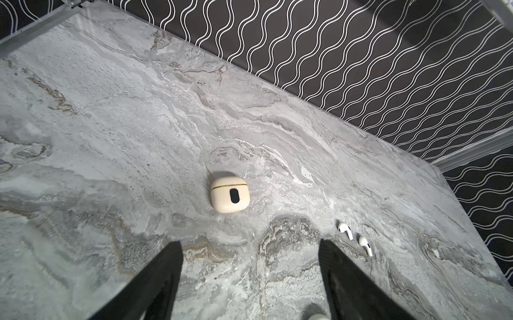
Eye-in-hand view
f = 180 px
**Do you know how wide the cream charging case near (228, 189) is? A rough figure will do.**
51mm

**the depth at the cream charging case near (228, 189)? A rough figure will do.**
240mm

